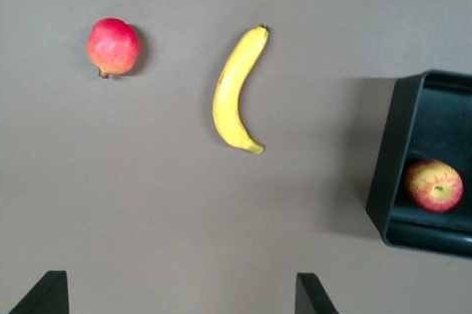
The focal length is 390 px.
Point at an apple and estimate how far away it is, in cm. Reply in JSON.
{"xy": [433, 186], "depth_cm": 54.1}
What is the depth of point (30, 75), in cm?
62.6
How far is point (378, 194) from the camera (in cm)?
57.5
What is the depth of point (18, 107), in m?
0.637
